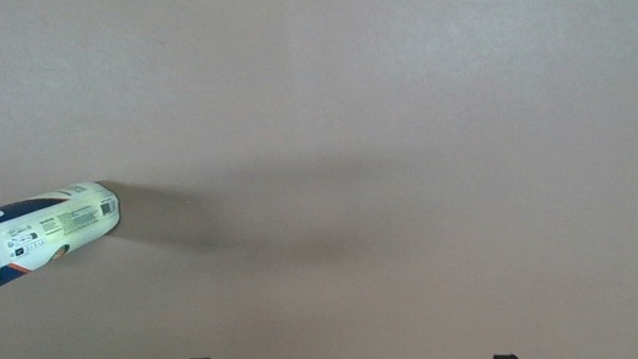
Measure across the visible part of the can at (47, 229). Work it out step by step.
Physical span ≈ 7.1 cm
Endpoints: (33, 197), (60, 256)
Span in pixels = sqrt((60 - 33)^2 + (256 - 197)^2) = 65 px
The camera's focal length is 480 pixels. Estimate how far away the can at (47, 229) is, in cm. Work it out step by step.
Depth = focal length * physical span / span in pixels = 480 * 7.1 / 65 = 52.4 cm
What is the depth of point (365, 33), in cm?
57.0
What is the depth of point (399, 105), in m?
0.59
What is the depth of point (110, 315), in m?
0.66
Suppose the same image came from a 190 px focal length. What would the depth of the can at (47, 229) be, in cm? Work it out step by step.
Depth = focal length * physical span / span in pixels = 190 * 7.1 / 65 = 20.8 cm
